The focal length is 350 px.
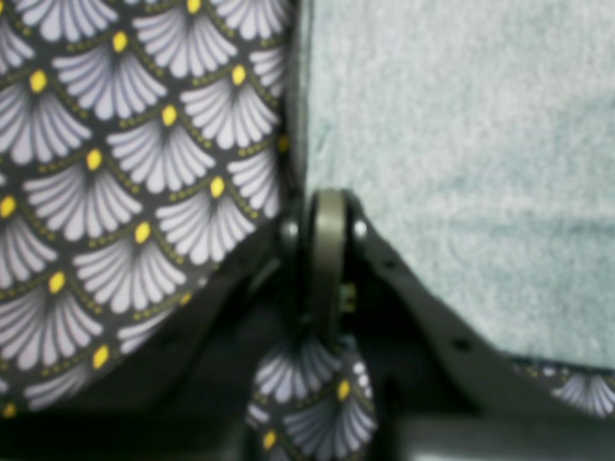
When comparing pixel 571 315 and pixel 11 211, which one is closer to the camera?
pixel 11 211

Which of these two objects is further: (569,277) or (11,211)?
(569,277)

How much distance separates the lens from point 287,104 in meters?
0.118

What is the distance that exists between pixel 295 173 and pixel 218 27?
0.182ft

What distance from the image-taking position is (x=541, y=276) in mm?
131

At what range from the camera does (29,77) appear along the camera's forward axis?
4.23 inches

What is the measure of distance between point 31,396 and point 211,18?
13.2 cm

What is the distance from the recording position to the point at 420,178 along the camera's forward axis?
120mm

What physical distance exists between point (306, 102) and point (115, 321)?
0.093 m

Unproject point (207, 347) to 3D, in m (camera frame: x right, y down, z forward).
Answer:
(-0.018, 0.022, 0.064)

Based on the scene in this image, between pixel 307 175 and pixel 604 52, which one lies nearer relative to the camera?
pixel 307 175

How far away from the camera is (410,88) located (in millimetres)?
122

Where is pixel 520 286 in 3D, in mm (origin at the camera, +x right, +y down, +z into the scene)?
(81, 21, 129)

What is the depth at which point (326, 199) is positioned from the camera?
3.95 inches

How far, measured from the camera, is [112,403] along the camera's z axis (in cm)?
5.1

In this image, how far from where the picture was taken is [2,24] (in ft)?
0.351

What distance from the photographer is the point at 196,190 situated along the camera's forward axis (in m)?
0.114

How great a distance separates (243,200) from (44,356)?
7.6cm

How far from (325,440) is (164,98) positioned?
0.123 meters

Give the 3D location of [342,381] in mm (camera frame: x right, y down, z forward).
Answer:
(12, 50, 115)

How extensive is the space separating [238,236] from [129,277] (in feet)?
0.118
